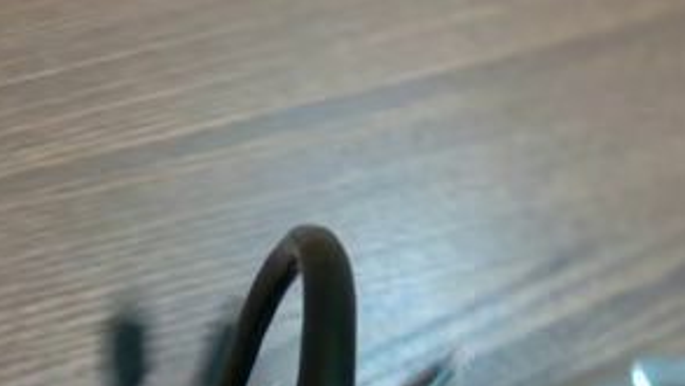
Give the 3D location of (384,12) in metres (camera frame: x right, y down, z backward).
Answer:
(0.019, -0.083, -0.356)

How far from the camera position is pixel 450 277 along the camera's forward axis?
31.8 cm

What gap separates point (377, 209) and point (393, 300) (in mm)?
40

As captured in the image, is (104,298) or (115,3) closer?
(104,298)

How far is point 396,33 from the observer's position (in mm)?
353

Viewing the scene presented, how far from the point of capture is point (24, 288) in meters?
0.303

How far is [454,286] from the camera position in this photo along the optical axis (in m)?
0.317

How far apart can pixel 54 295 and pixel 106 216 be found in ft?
0.126

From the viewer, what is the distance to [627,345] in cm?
31.4

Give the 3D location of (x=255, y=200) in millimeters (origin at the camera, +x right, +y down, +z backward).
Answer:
(-37, 3, -322)

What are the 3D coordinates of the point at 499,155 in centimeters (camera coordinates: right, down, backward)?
(6.9, -1.6, -33.7)

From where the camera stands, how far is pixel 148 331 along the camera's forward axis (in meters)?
0.301

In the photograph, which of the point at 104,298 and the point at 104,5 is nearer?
the point at 104,298

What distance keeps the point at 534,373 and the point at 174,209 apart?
0.535 ft

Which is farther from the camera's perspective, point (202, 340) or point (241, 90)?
point (241, 90)

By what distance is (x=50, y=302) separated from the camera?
30.2cm

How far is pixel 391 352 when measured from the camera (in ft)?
1.004

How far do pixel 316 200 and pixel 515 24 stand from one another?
0.127m

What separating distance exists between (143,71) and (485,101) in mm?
153

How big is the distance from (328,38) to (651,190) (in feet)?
0.520

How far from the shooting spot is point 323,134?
0.334 meters
